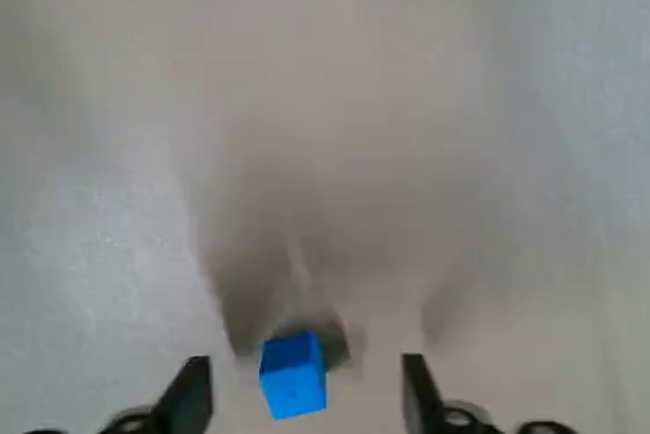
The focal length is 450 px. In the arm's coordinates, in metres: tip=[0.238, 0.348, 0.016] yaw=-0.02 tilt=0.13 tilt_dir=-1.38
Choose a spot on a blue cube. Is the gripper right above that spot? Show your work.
Blue cube: at (295, 373)
Spot straight below the gripper: (310, 367)
Gap right in the image ~ -0.004 m
Gap up in the image ~ 0.004 m
Image right, in the arm's axes = (cos(yaw), sin(yaw)) = (cos(-0.02), sin(-0.02)) = (1.000, -0.020)
Image up, in the arm's axes = (-sin(yaw), cos(yaw)) = (0.020, 1.000)
Move = gap right * image right + gap up * image up = -0.004 * (1.000, -0.020) + 0.004 * (0.020, 1.000) = (-0.004, 0.004) m
Target = tip + move = (0.238, 0.348) + (-0.004, 0.004) = (0.234, 0.352) m
Distance to move = sqrt((-0.004)**2 + 0.004**2) = 0.006 m
Lined up (within 0.02 m)? 0.006 < 0.02, so yes
